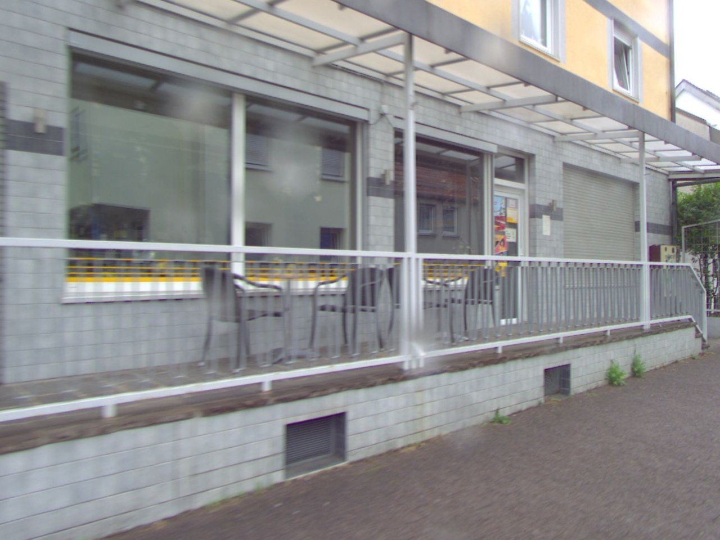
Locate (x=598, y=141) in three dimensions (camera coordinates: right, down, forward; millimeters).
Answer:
(4208, -2188, 9862)

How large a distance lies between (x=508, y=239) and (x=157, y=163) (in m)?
5.74

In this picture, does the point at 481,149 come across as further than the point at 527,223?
No

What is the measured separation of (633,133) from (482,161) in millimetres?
2212

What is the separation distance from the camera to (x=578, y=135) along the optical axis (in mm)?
8637

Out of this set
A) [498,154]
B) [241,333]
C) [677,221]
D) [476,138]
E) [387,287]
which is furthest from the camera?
[677,221]

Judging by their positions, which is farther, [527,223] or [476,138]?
[527,223]

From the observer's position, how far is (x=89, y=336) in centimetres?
422

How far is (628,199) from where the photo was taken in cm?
1091

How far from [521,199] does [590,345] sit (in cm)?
287

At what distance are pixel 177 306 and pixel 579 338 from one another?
4485mm

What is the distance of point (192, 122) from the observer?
739 centimetres

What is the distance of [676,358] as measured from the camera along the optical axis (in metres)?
8.25

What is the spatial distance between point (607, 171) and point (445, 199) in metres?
3.99

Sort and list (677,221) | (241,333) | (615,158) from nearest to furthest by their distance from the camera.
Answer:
(241,333) < (615,158) < (677,221)

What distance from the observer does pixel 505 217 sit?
8424mm

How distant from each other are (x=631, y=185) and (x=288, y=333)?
8.54 m

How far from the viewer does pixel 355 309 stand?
5.05m

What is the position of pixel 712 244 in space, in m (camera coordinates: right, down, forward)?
(7.46, -0.53, 11.89)

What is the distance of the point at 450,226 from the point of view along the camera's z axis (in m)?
8.42

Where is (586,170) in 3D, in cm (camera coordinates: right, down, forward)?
(400, -170, 987)

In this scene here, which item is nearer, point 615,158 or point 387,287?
point 387,287

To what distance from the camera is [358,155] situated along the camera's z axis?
20.5 feet
